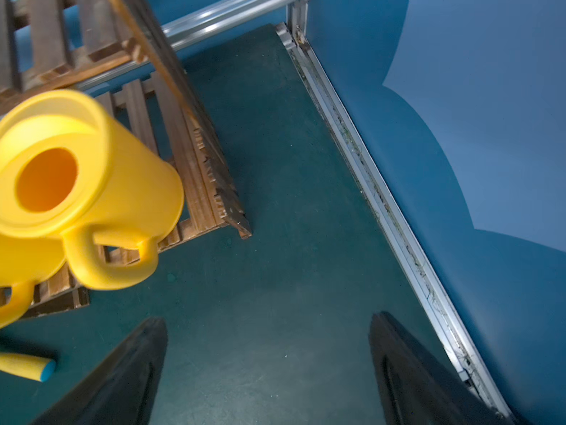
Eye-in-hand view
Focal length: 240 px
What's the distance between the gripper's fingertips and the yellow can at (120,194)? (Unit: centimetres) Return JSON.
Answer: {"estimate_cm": 13.1}
